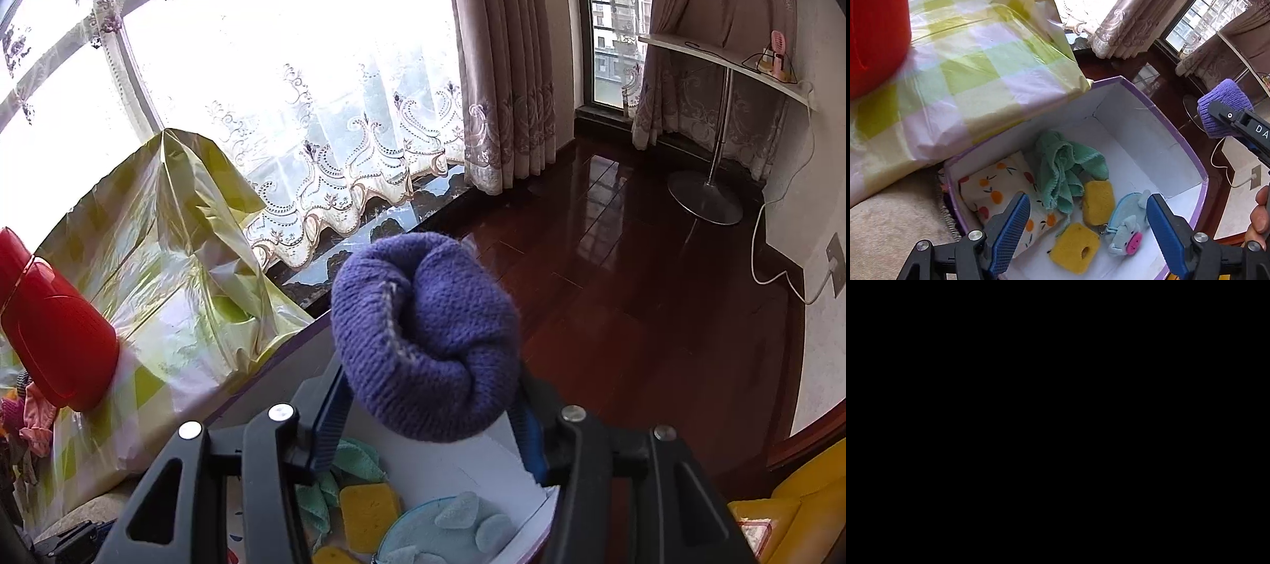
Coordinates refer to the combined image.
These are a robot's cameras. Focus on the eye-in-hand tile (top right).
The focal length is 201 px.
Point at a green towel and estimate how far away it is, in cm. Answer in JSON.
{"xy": [1065, 169], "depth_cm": 28.6}
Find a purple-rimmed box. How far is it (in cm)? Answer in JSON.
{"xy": [1156, 117], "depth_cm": 33.1}
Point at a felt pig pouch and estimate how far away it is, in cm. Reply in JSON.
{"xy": [1128, 231], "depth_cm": 28.0}
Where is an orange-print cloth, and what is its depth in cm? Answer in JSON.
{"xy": [993, 188], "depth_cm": 21.5}
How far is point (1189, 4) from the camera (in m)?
1.438
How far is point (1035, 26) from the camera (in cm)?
24.7
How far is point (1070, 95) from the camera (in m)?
0.222
